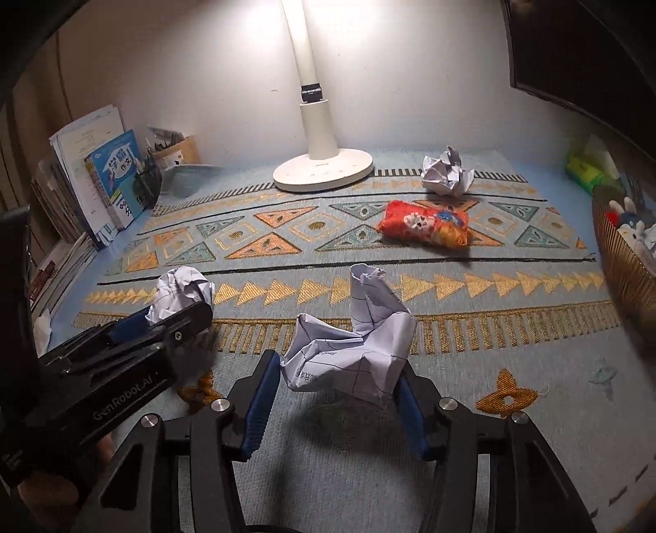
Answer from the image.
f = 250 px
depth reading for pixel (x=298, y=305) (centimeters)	18.7
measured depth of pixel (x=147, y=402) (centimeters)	7.7
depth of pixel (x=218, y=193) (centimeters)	39.5
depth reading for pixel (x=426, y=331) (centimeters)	15.5
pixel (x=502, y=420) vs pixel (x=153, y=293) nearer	pixel (x=502, y=420)
